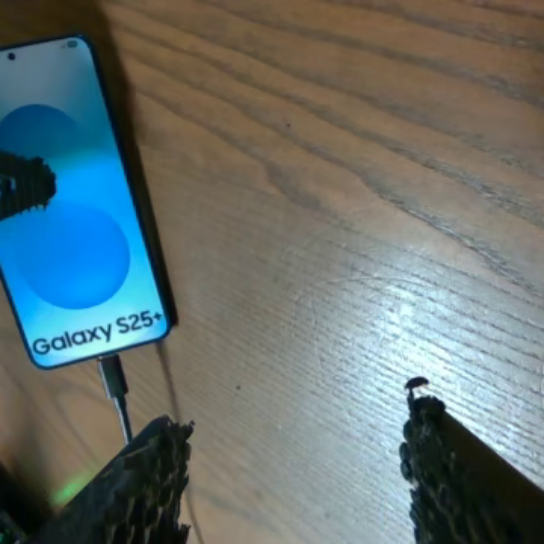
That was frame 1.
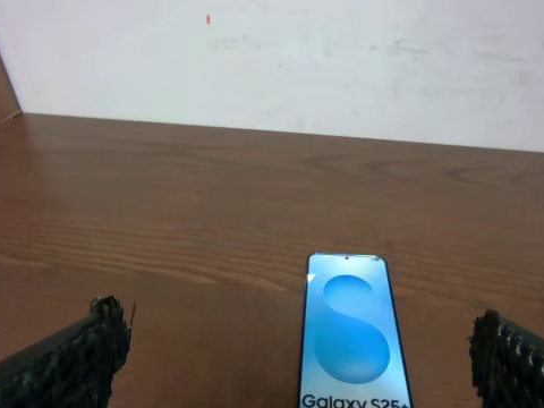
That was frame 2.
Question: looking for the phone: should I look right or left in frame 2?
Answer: right

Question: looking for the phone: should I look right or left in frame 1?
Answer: left

